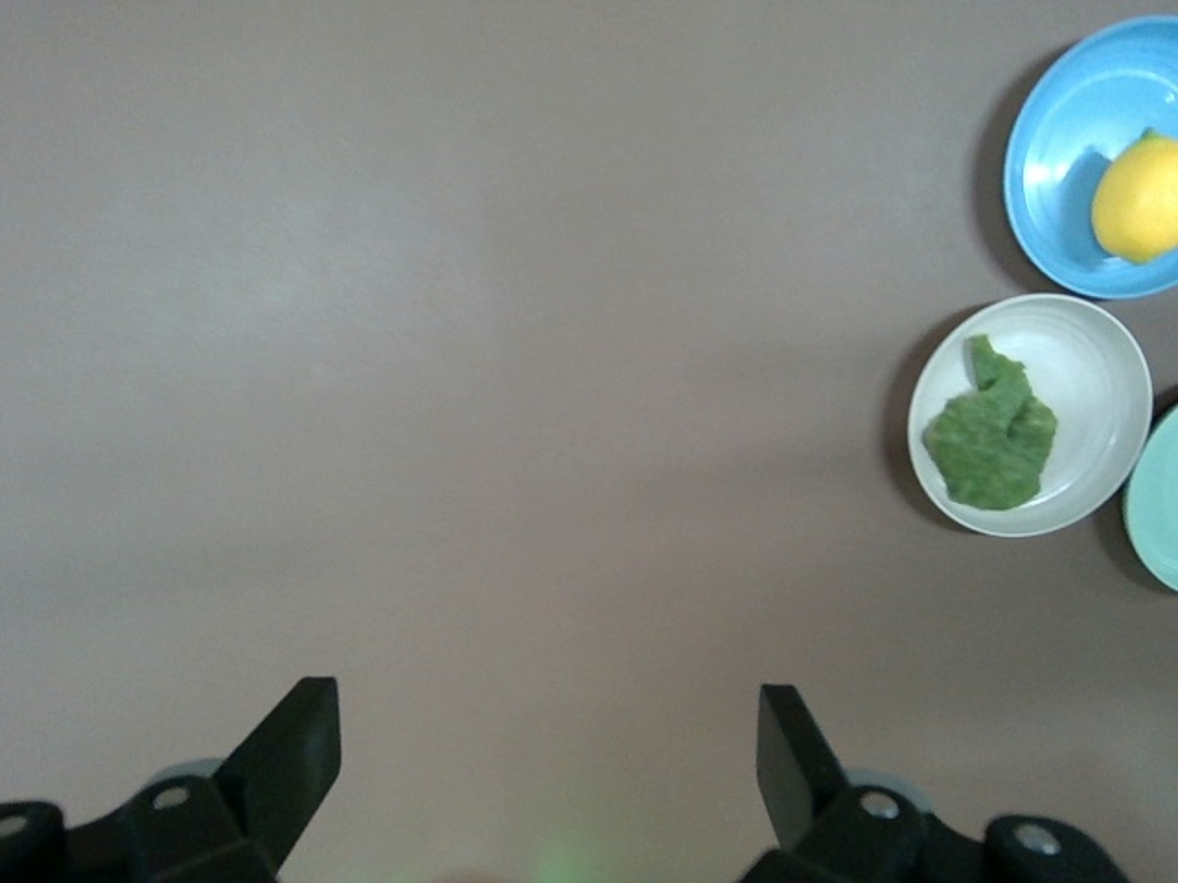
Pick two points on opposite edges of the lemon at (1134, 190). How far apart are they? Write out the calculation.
True span ≈ 8.4 cm
Edge pixels: (1134, 142), (1134, 262)
Apparent span = 262 - 142 = 120 px
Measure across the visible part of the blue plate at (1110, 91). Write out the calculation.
True span ≈ 18.5 cm
Edge pixels: (1090, 37), (1090, 295)
Apparent span = 295 - 37 = 258 px
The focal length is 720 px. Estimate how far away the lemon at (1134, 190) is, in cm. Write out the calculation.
Depth = focal length * true span / apparent span = 720 * 8.4 / 120 = 50.4 cm
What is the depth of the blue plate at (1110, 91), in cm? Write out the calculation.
Depth = focal length * true span / apparent span = 720 * 18.5 / 258 = 51.6 cm
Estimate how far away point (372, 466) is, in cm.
59.3
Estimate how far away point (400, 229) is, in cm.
55.4
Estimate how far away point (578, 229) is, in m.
0.556
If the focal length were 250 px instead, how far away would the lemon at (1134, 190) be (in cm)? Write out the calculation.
Depth = focal length * true span / apparent span = 250 * 8.4 / 120 = 17.5 cm
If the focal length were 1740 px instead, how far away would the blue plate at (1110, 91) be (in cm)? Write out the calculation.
Depth = focal length * true span / apparent span = 1740 * 18.5 / 258 = 124.8 cm
